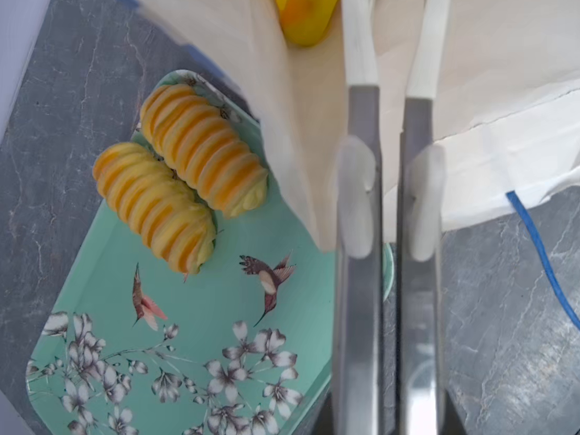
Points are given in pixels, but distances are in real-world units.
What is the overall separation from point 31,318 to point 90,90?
0.294 metres

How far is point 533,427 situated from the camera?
0.817 ft

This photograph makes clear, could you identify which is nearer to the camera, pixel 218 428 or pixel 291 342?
pixel 291 342

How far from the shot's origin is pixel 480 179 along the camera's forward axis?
6.55 inches

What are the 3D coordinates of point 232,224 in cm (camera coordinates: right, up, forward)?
(-5.2, -0.6, 38.4)

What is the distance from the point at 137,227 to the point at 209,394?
180 mm

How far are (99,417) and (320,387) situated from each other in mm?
318

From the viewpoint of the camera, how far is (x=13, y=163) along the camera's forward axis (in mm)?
566

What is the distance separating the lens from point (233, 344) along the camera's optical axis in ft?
1.287

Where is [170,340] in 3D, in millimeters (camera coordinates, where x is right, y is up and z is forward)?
(-123, -126, 436)

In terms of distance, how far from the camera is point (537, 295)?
0.793ft

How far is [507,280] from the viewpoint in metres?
0.253

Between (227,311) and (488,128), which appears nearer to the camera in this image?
(488,128)

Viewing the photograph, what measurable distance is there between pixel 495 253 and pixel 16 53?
622mm

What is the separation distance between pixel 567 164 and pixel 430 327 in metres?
0.147

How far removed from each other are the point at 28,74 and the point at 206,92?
0.286 meters

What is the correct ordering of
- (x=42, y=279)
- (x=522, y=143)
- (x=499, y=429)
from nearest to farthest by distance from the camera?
(x=522, y=143) < (x=499, y=429) < (x=42, y=279)

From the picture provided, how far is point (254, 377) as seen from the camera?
0.381 m

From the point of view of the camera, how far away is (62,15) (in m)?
0.502

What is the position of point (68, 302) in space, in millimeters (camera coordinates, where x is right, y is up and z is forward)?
(-254, -95, 510)

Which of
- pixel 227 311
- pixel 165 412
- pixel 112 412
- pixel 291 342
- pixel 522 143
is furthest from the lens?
pixel 112 412

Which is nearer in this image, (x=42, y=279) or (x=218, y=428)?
(x=218, y=428)

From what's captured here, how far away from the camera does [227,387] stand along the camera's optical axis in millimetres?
400
